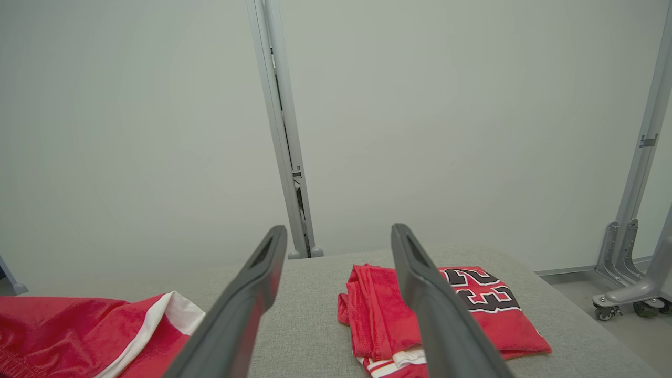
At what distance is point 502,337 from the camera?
0.261 metres

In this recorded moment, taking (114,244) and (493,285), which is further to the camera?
(114,244)

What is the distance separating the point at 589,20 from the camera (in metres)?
0.601

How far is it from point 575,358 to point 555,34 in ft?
2.474

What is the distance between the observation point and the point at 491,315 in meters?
0.285

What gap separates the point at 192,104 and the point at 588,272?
4.406 ft

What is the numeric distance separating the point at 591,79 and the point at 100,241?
1468 mm

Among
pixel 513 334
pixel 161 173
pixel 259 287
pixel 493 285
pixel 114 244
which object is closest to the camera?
pixel 259 287

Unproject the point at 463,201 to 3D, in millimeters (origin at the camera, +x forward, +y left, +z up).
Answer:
(762, -374, 27)

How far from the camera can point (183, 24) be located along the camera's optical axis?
594mm

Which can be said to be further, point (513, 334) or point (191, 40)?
point (191, 40)

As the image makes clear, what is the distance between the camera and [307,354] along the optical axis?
11.28 inches

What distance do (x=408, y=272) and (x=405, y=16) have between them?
723mm

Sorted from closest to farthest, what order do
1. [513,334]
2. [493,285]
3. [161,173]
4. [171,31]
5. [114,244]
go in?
[513,334] < [493,285] < [171,31] < [161,173] < [114,244]

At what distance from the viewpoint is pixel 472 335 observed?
0.063 m

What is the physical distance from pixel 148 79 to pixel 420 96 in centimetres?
68.5

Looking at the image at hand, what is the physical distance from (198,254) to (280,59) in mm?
607

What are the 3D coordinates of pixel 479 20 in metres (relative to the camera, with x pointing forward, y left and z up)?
(0.606, -0.345, 0.458)

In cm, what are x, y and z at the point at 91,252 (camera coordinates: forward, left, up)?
(78.1, 76.2, -13.0)

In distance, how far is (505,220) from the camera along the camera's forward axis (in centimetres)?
78.3

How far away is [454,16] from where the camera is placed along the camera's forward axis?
0.604 meters

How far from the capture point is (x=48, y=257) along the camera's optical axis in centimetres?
78.1

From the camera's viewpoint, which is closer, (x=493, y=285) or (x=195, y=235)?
(x=493, y=285)
